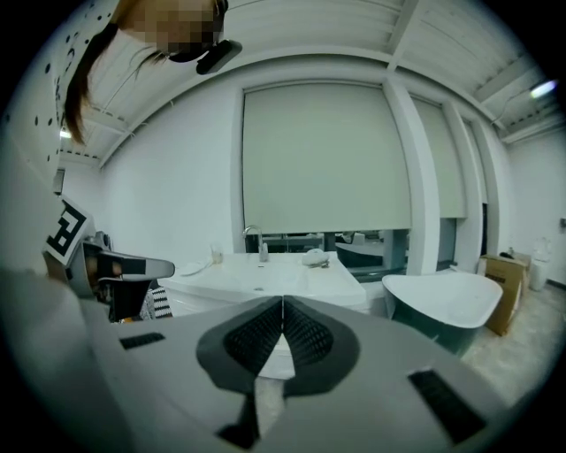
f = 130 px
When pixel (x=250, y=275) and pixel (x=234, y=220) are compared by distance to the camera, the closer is pixel (x=250, y=275).
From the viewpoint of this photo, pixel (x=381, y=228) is 102 cm away.
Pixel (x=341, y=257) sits 175 cm from the camera.
